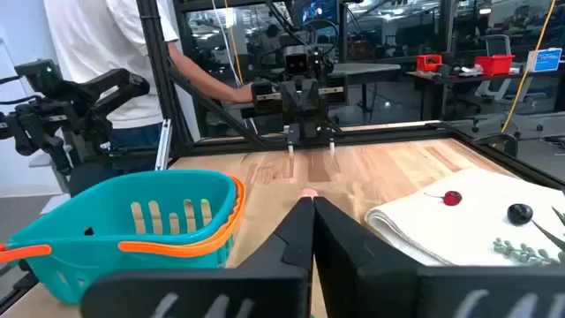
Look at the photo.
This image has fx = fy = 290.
side shift to align with the red berry: Right 23 cm
forward distance from fingertips along the tool axis to the red berry: 27 cm
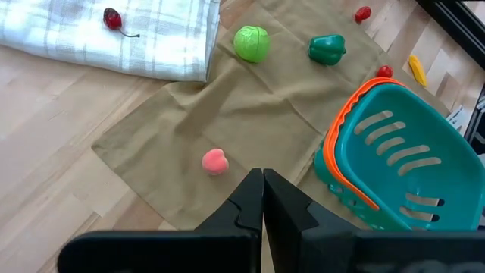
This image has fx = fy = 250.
side shift to align with the red cherry seen at (x=111, y=18): Left 17 cm
forward distance from fingertips along the tool axis to the white checked cloth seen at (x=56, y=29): 20 cm
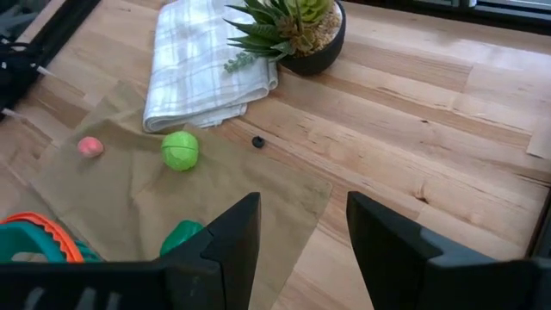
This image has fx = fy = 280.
side shift to align with the cloth seen at (x=200, y=95): Left 13 cm
forward distance from fingertips along the tool axis to the cloth seen at (x=200, y=95): 31 cm
